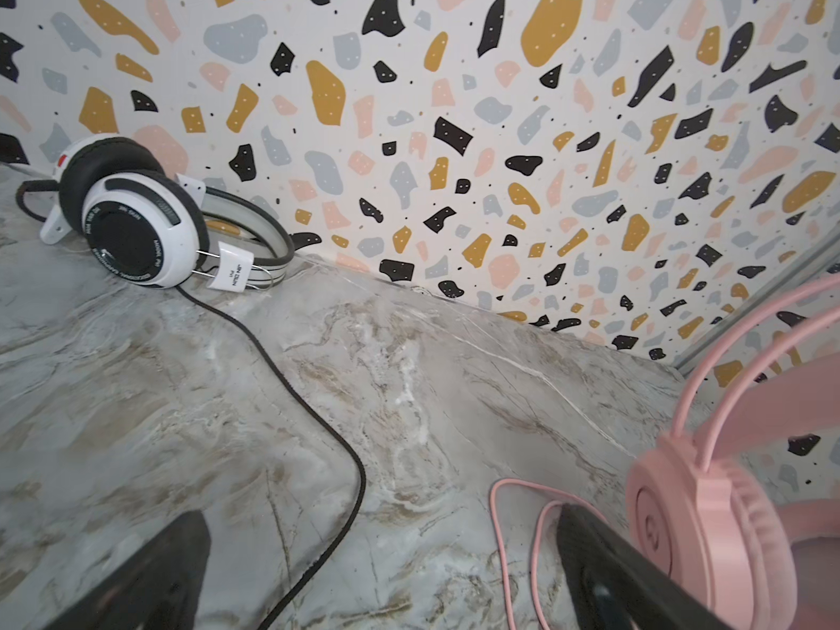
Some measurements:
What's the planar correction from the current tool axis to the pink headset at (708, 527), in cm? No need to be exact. The sideways and vertical offset from the gripper's axis to the pink headset at (708, 527) is 18cm right and 9cm down.
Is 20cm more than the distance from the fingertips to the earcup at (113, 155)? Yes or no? no
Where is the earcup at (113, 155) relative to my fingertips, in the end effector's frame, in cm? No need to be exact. In the end effector's own frame, reaching the earcup at (113, 155) takes a move of 24cm left, 7cm up and 29cm forward.
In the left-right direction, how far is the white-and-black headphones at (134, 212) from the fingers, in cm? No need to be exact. The horizontal offset in the image from the tool tip to the white-and-black headphones at (134, 212) is 20cm left.
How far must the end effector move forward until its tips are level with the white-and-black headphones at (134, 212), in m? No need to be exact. The approach-axis offset between the TCP and the white-and-black headphones at (134, 212) is 0.25m.
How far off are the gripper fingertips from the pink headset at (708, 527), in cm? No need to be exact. The pink headset at (708, 527) is located 21cm from the end effector's fingertips.
